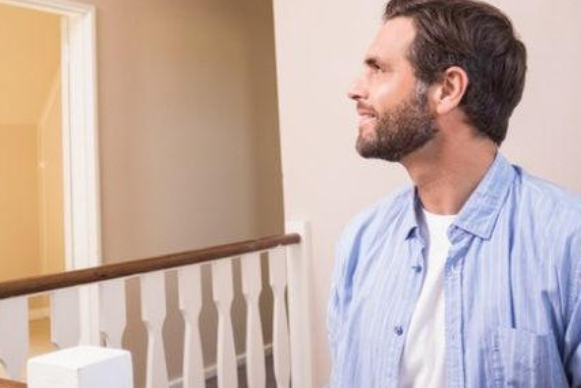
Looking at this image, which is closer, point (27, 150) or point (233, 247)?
point (233, 247)

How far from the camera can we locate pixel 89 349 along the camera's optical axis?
856mm

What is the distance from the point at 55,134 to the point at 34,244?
896 mm

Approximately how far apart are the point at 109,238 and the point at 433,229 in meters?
2.69

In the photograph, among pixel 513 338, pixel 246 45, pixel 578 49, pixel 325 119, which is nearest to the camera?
pixel 513 338

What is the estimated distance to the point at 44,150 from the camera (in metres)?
5.73

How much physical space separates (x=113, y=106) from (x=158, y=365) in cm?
177

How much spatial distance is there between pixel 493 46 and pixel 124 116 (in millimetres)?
2826

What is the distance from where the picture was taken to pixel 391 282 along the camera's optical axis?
4.22ft

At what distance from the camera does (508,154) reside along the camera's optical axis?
9.43 feet

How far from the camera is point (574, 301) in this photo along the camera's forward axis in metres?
1.10

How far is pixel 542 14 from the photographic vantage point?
283 cm

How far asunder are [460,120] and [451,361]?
41 cm

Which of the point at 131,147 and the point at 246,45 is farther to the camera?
the point at 246,45

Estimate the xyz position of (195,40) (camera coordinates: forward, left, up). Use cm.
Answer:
(437, 58, 93)

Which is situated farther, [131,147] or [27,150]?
[27,150]

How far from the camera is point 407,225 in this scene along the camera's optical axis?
4.32ft

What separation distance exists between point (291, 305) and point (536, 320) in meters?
2.18

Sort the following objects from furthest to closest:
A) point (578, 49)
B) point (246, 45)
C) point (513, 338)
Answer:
point (246, 45) → point (578, 49) → point (513, 338)

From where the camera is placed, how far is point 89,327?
3743 mm

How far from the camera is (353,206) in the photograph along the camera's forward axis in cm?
327

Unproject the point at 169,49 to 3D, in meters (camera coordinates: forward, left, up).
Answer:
(4.17, 0.70, 0.83)

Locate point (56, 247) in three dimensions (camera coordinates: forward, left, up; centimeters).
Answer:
(559, 179, -40)
